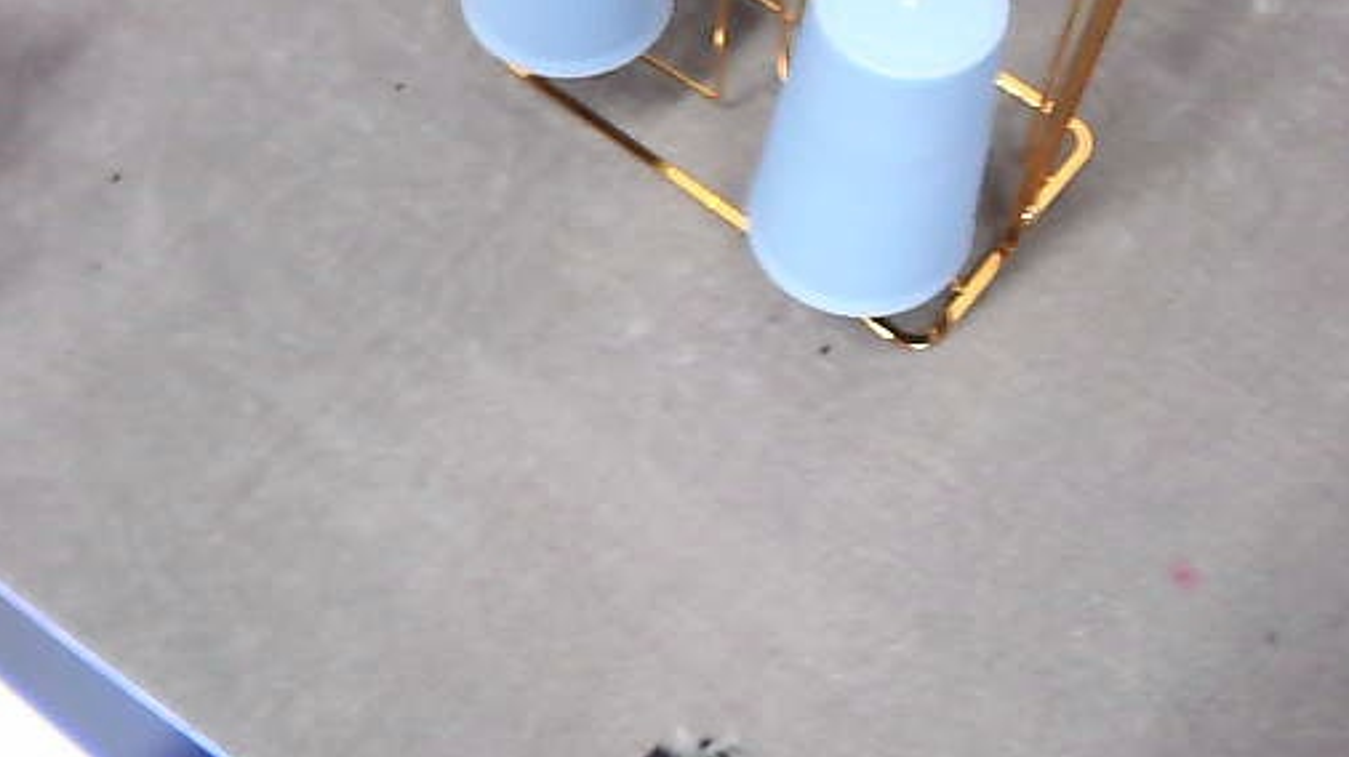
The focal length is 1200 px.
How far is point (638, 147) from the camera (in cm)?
50.2
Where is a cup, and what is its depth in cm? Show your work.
Position in the image: (865, 201)
Edge pixels: (777, 101), (987, 137)
Size in the image = √((987 − 777)² + (137 − 101)²) = 213 px
Physical size ≈ 6.7 cm
Depth = focal length × physical size ÷ size in the image = 1200 × 6.7 ÷ 213 = 37.7 cm
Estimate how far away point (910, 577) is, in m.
0.444
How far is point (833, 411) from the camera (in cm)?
46.5
